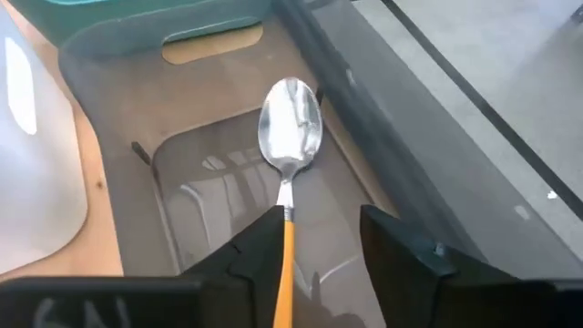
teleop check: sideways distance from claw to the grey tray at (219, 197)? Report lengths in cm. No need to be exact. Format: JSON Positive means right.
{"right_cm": -6}
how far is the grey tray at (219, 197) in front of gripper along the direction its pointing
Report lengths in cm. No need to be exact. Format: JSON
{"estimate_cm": 6}
